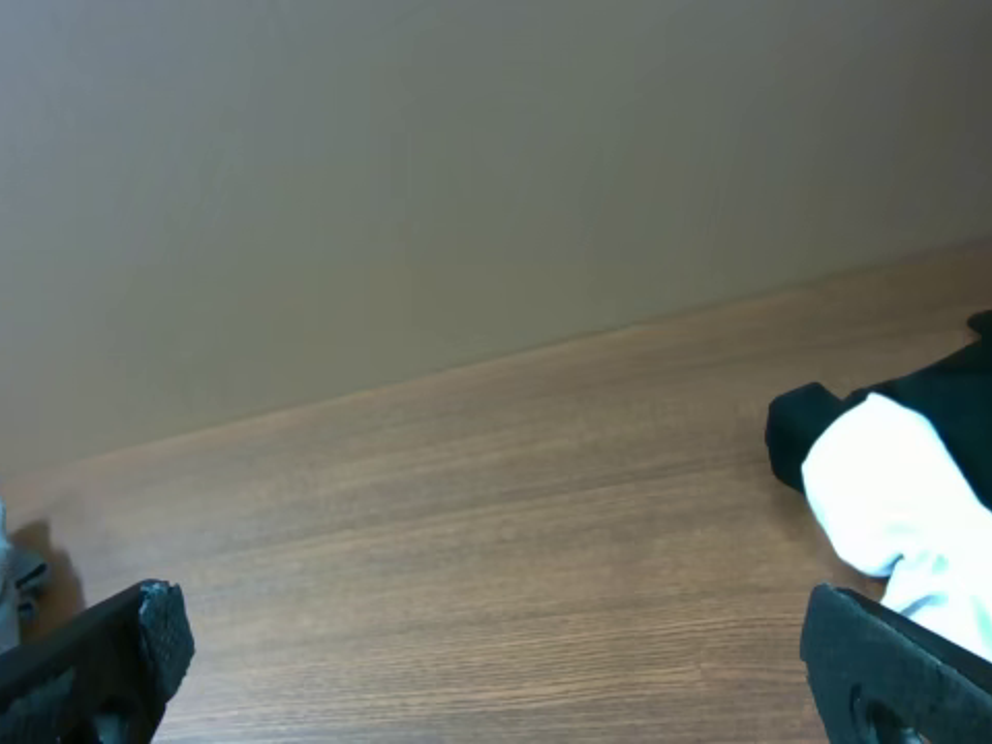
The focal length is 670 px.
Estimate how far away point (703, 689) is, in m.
0.280
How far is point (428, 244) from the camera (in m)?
0.600
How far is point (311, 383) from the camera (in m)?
0.687
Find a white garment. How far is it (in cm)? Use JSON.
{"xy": [904, 517], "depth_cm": 28.8}
